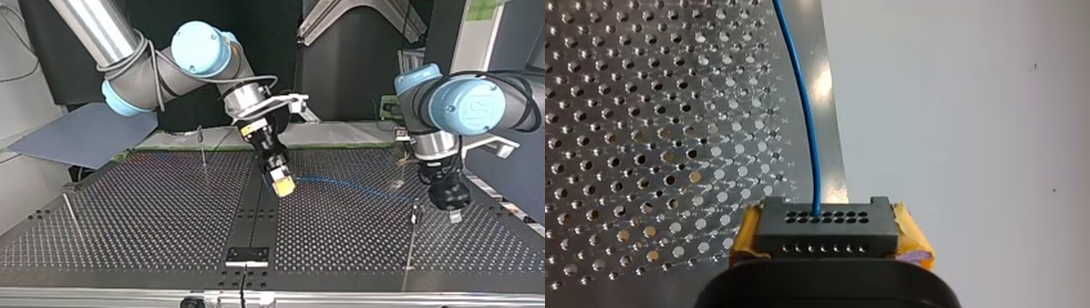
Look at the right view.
Checking: how far is the spot at (667, 220) from my camera right now?
=> 31.9 cm.
Next, the distance between the perforated worktop seen at (640, 128) and the spot at (649, 200).
=> 5.9 cm.
What's the camera's distance to the spot at (812, 38)?
=> 35.9 cm.
Find the depth of the spot at (737, 72).
=> 33.9 cm.
Can you tell if the perforated worktop seen at (640, 128) is more than 50 cm away from the camera? Reply YES or NO.
=> NO.
